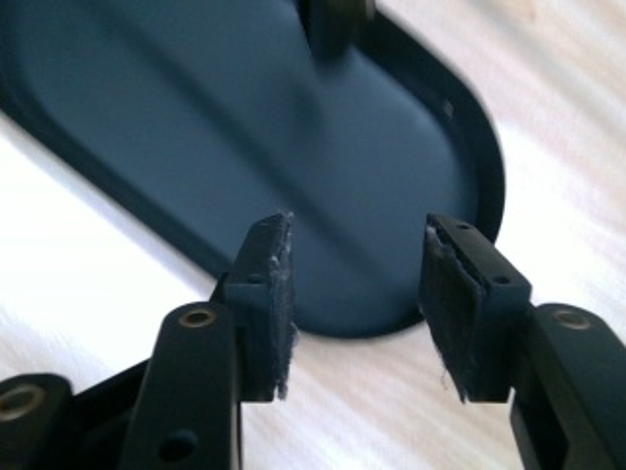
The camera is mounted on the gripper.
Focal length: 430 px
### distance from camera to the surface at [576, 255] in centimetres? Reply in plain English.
The surface at [576, 255] is at a depth of 23.9 centimeters.

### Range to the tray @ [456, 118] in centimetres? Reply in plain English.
The camera is separated from the tray @ [456, 118] by 23.1 centimeters.

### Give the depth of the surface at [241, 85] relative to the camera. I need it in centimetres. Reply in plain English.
From the lens, the surface at [241, 85] is about 23.1 centimeters away.

